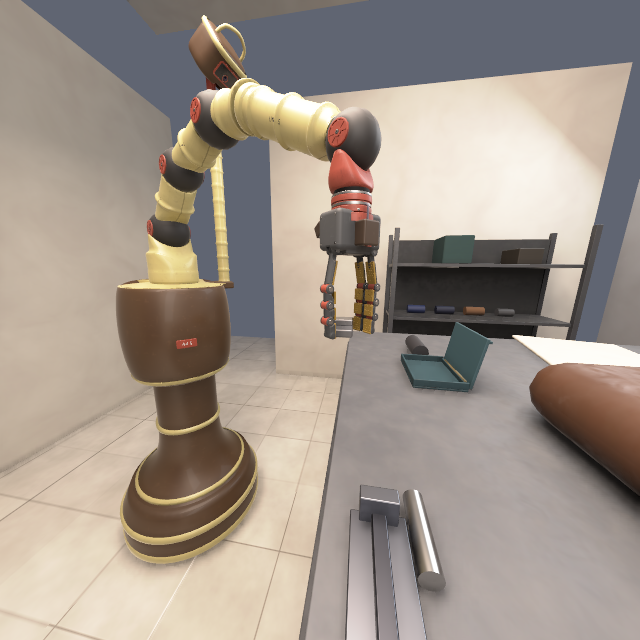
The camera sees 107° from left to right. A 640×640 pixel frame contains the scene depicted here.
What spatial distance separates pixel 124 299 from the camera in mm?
742

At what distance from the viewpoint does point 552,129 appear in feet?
5.512

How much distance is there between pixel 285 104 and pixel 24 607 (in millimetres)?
1577

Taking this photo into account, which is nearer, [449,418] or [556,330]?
[449,418]

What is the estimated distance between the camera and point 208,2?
181.9cm

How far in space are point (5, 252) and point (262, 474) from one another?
1.746 meters

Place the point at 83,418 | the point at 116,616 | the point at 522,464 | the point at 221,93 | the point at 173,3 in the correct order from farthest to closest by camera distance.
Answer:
1. the point at 173,3
2. the point at 83,418
3. the point at 116,616
4. the point at 221,93
5. the point at 522,464

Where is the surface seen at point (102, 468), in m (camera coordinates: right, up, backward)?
(-1.163, -0.794, -1.266)

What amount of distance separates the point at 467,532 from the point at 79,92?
268.3cm

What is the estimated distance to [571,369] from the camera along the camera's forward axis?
0.453m

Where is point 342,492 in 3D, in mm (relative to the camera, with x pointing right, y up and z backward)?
(33, -249, -342)

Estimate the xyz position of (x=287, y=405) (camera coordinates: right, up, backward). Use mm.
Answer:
(-257, -675, -1869)

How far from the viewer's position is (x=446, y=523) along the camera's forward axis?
0.302m

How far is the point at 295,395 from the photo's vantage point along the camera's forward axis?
6.622ft

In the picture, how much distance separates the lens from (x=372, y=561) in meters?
0.256

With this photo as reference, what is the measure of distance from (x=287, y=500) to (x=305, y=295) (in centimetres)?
154.7

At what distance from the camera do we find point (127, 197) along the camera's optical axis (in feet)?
5.990

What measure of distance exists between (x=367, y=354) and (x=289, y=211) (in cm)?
167.2

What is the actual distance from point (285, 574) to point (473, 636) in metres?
0.918

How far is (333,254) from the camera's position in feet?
1.191

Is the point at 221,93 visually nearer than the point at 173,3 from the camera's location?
Yes

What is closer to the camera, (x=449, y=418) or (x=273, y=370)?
(x=449, y=418)

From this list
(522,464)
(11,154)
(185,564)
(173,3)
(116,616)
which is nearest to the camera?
(522,464)
